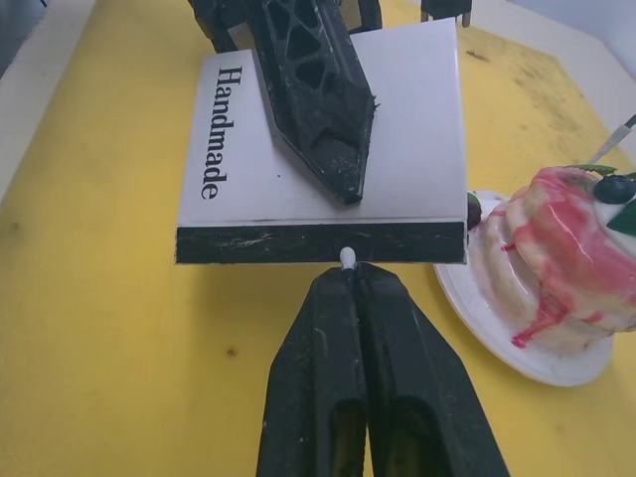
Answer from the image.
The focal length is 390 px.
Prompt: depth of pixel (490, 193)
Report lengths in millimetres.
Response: 262

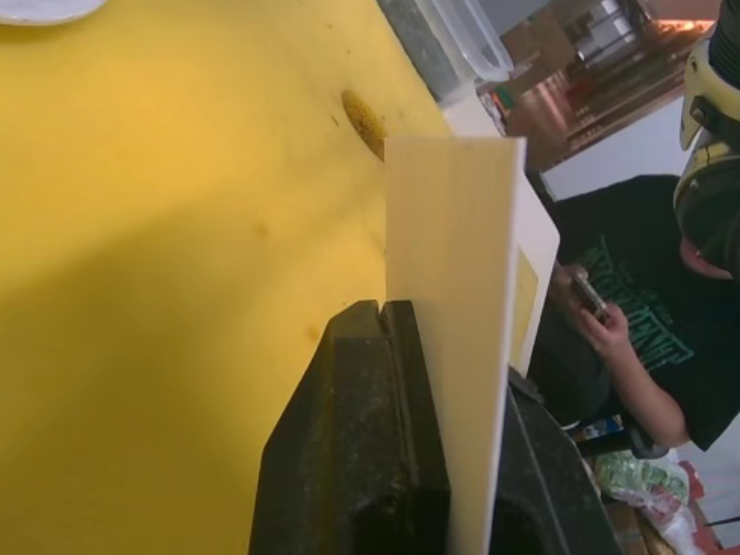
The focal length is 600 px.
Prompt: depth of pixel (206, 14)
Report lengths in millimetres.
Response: 214

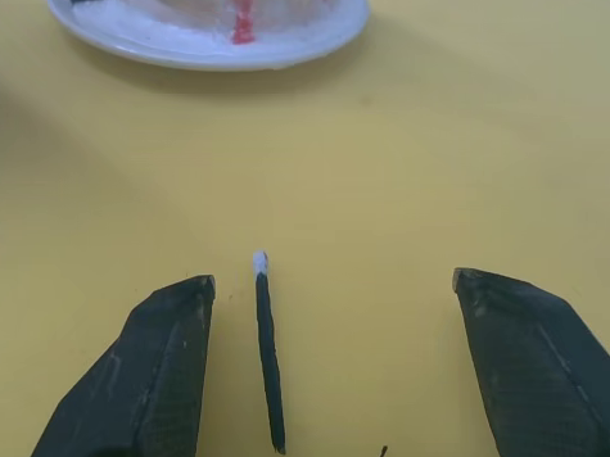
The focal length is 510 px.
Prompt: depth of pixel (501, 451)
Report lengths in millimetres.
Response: 81

